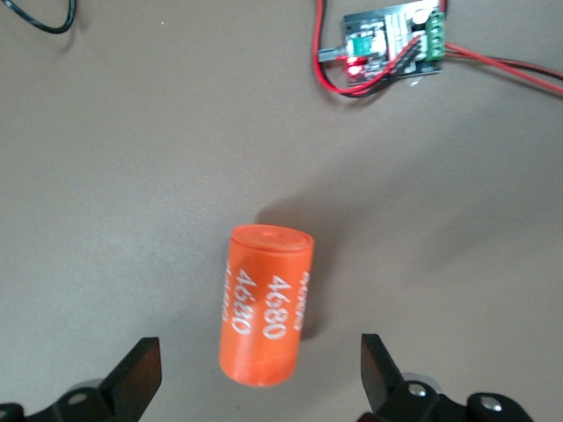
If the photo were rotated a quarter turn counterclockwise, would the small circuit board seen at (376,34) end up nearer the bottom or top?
Top.

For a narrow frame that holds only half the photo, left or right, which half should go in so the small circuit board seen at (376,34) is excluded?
Left.

